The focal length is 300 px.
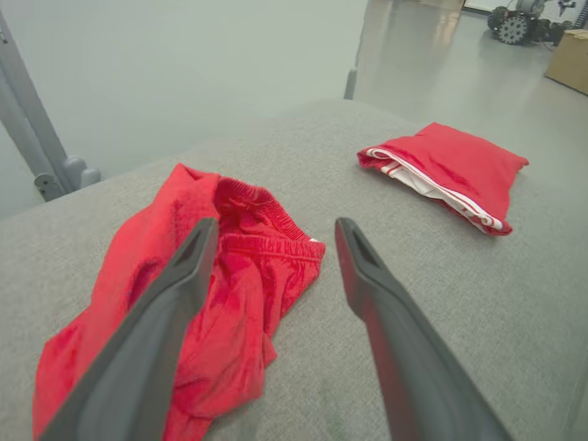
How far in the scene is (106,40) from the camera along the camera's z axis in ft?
1.665

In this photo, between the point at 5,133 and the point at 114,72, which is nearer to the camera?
the point at 5,133

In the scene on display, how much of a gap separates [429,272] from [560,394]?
0.134m

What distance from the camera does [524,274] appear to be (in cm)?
31.5

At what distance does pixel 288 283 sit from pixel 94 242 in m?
0.195

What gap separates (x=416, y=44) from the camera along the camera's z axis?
2396 millimetres

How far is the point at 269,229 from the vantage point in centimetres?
27.4

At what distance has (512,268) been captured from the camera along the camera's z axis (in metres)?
0.317

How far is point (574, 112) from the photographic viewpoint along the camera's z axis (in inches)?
64.28

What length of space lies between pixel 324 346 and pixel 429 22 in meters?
3.688

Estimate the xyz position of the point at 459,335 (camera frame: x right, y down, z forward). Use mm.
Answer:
(136, 94, 257)

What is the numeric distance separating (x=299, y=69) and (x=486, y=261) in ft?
2.618

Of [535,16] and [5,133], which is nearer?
[5,133]

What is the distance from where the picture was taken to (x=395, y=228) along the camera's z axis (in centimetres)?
32.8

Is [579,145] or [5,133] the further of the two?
[579,145]

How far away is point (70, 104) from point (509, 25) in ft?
10.948

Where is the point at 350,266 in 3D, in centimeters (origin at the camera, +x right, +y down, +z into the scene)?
(1.7, 1.3, 9.0)

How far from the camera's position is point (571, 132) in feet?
4.795

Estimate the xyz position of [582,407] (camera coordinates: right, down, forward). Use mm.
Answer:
(236, 153, 251)

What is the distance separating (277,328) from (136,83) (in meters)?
0.607

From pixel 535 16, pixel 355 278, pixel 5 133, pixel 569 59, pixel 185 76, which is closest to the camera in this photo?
pixel 355 278

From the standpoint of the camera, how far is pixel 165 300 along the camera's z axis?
72 millimetres

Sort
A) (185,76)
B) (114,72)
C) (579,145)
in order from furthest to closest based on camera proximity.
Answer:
(579,145) > (185,76) > (114,72)
